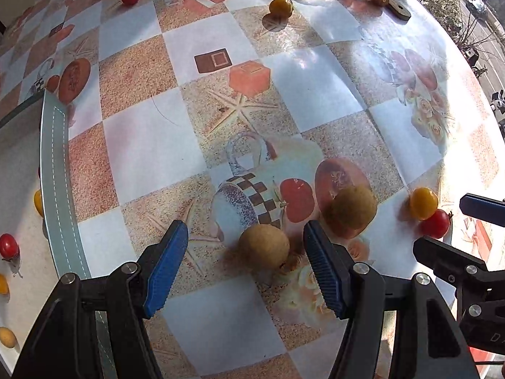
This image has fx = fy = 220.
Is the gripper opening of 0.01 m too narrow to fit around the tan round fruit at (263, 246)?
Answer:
Yes
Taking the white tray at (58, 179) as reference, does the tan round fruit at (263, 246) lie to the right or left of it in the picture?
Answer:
Right
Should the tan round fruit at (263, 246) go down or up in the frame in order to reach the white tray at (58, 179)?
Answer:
Up
